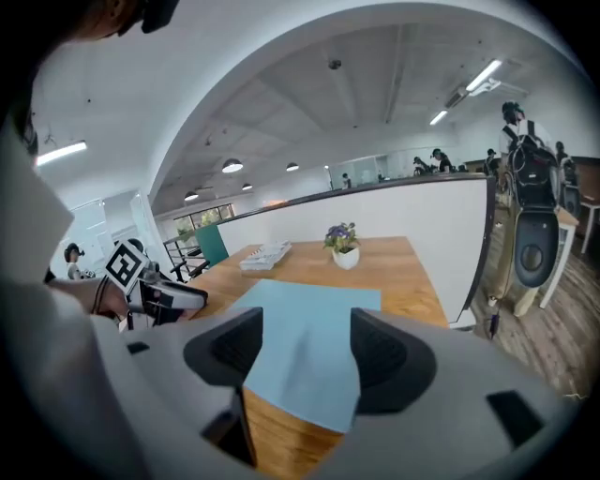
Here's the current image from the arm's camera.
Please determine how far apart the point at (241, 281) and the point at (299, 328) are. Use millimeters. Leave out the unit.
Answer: 389
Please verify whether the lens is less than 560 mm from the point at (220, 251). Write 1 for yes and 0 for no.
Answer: 0
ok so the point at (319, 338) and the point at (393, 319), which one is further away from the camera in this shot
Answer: point at (319, 338)
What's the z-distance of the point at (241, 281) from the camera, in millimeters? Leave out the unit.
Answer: 519
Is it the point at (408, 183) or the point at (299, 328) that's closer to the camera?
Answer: point at (299, 328)
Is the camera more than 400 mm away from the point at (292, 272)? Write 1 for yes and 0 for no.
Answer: 1
